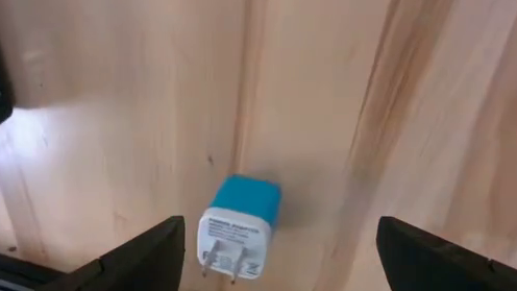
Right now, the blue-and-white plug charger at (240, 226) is forty-one millimetres from the gripper tips.
